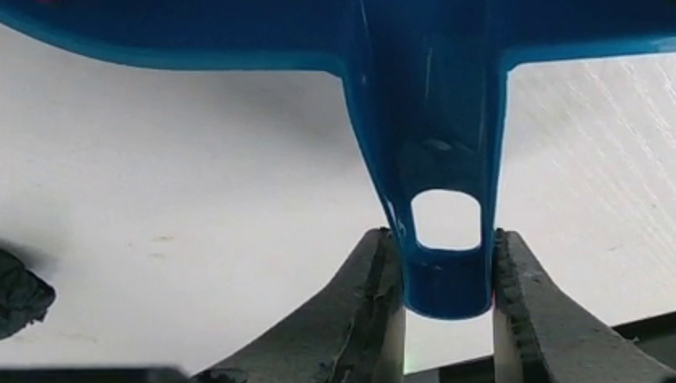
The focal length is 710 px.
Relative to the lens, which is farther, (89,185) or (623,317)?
(623,317)

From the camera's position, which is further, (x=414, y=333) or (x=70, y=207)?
(x=414, y=333)

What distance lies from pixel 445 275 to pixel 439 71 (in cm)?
4.4

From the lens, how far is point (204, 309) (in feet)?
0.801

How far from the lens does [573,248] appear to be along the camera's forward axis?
0.197 metres

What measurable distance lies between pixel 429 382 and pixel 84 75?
0.753 ft

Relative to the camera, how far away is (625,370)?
7.3 cm

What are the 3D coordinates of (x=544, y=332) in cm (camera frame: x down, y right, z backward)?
(1.8, 2.6, -8.7)

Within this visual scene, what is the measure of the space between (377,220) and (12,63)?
0.089m

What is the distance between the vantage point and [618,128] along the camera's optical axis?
146 millimetres

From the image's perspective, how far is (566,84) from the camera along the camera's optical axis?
0.439 feet

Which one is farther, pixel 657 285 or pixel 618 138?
pixel 657 285

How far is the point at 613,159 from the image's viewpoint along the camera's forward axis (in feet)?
0.513

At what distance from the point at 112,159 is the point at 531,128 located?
0.093m

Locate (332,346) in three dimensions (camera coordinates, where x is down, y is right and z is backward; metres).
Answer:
(0.018, 0.000, -0.085)

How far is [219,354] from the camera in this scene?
0.285 m

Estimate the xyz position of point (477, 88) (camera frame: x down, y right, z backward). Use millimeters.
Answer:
(-16, 22, -106)

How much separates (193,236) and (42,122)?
0.055 m

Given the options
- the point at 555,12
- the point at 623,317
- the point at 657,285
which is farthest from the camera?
the point at 623,317

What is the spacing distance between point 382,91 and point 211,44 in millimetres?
28

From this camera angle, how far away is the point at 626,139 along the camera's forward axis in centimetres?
14.9

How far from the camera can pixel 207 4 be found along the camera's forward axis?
0.094 m

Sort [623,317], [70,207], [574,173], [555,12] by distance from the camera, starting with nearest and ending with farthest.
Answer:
[555,12] < [574,173] < [70,207] < [623,317]
